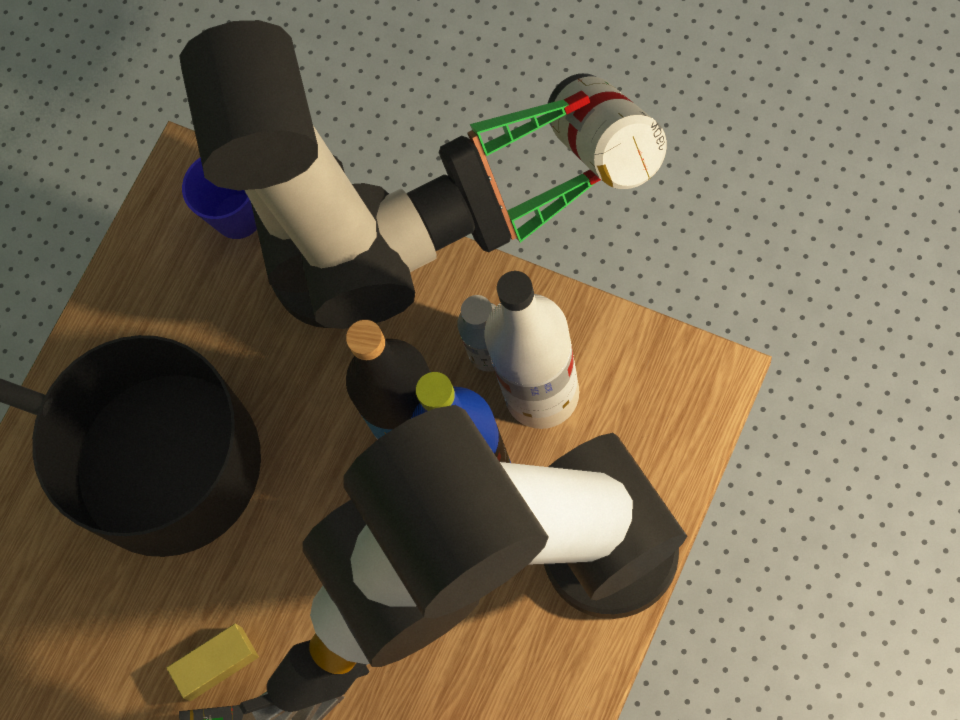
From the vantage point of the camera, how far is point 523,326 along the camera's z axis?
4.475 ft

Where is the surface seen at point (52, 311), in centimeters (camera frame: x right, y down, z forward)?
(-64.6, -7.3, 238.6)

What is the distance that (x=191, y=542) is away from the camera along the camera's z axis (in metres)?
1.56

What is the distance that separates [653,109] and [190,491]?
1.08 m

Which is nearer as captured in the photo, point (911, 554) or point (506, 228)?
point (506, 228)

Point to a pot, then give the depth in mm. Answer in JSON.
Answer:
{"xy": [143, 445], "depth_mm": 1628}

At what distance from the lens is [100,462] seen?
1.63 m

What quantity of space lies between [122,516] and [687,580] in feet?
2.81

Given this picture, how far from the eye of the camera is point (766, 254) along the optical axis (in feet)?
7.50

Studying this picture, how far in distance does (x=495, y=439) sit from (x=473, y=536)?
38.3 cm

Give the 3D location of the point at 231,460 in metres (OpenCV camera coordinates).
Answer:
(-0.237, 0.096, 1.505)

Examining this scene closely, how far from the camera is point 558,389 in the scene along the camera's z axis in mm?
1489

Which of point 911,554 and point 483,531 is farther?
point 911,554

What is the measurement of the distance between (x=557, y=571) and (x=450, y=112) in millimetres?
1084

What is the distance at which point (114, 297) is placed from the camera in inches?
66.49

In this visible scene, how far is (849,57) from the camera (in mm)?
2368

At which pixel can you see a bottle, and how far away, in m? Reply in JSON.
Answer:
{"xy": [531, 354], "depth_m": 1.397}

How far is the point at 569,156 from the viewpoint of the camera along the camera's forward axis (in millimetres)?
2370

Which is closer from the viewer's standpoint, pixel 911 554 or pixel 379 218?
pixel 379 218
